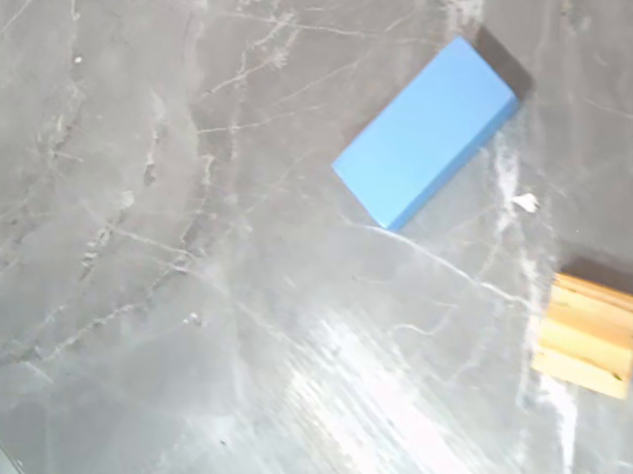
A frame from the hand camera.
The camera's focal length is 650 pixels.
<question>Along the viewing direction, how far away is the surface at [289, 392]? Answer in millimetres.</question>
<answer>245</answer>
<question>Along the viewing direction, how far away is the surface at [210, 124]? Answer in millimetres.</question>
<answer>260</answer>
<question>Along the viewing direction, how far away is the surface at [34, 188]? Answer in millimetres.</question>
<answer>289</answer>
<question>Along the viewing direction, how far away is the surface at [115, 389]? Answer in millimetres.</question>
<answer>272</answer>
